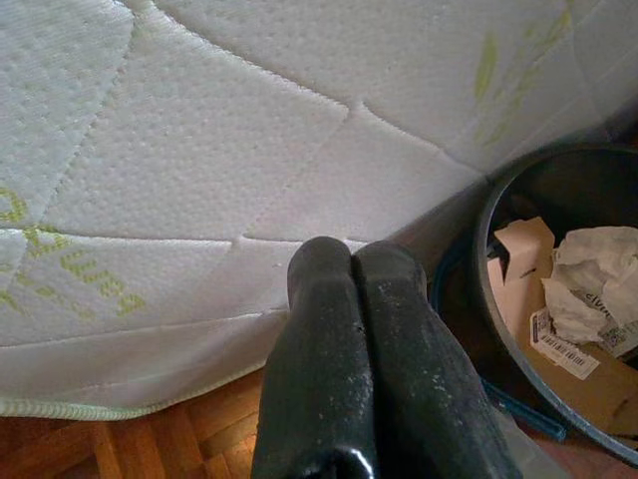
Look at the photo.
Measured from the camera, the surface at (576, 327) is 0.452 m away.
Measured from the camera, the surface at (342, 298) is 0.066 m away.
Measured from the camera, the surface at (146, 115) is 0.138 m away.
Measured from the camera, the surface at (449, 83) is 0.211 m away.
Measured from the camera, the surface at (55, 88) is 0.116 m away.
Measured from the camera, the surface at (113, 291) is 0.219 m away.
